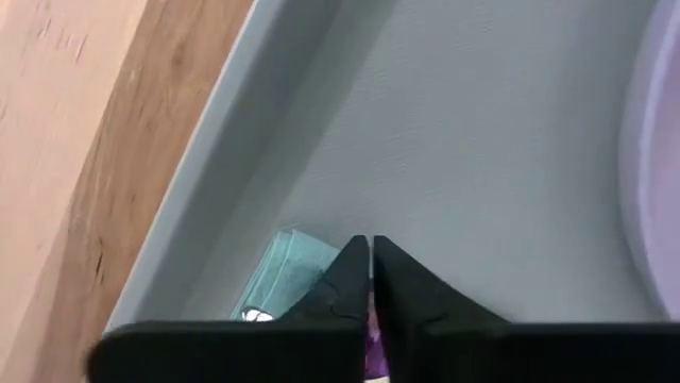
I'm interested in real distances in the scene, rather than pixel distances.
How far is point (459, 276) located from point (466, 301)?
0.09 meters

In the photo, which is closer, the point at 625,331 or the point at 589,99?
the point at 625,331

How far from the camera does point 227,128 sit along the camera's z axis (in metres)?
0.12

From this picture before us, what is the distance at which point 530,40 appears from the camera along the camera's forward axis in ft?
0.41

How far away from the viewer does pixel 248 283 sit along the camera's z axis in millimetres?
148

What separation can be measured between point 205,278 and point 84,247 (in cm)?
5.7

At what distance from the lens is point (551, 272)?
0.494 ft

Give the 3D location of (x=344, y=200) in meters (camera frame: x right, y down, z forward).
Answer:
(0.001, 0.002, 0.141)

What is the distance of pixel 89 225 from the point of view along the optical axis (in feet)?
0.48

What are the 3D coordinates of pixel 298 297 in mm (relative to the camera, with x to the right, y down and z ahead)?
(-18, 43, 143)

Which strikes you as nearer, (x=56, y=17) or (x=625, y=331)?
(x=625, y=331)

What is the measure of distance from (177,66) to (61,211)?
3.21 inches

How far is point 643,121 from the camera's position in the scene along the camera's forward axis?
120 millimetres

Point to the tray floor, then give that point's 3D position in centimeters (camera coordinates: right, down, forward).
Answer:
(478, 127), at (5.3, -2.6, 13.4)

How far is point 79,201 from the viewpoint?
144mm

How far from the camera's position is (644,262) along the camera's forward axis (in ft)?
0.47

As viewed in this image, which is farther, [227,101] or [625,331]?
[227,101]

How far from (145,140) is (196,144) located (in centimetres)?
3.5
